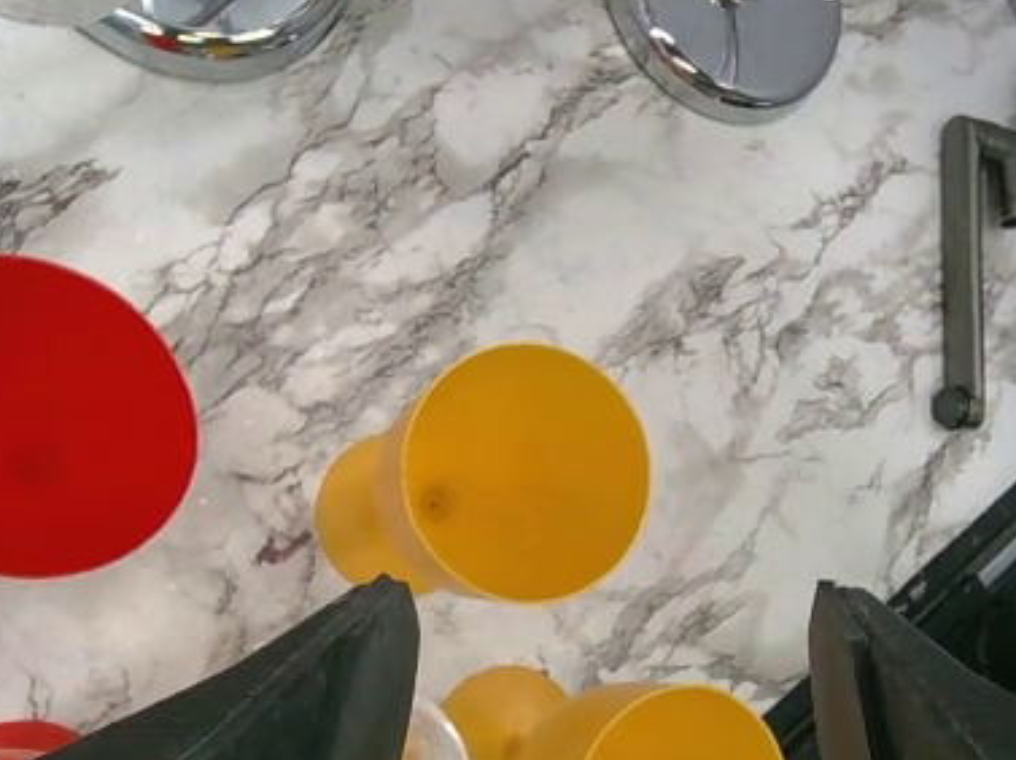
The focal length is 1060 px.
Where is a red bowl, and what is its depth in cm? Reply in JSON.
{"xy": [6, 410], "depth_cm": 28.7}
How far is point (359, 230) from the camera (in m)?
0.481
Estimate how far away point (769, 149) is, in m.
0.597
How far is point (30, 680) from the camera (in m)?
0.404
